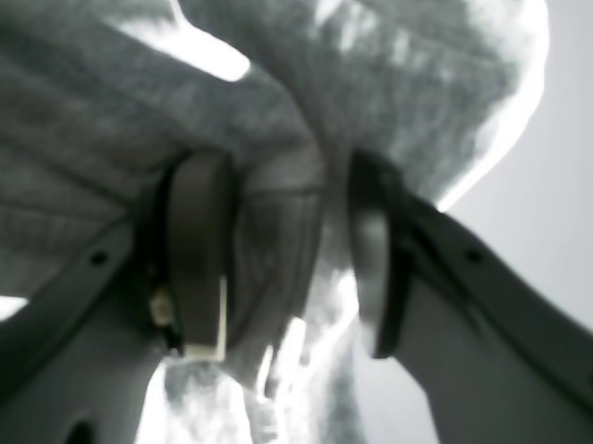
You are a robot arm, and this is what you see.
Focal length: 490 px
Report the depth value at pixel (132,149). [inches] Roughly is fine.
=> ~5 in
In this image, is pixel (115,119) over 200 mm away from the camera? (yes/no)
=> no
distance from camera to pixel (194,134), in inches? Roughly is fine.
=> ~5 in
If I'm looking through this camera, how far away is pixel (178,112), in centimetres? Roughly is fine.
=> ~12 cm
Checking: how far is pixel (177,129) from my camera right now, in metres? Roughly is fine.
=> ~0.12 m
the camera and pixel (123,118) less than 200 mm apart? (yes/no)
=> yes
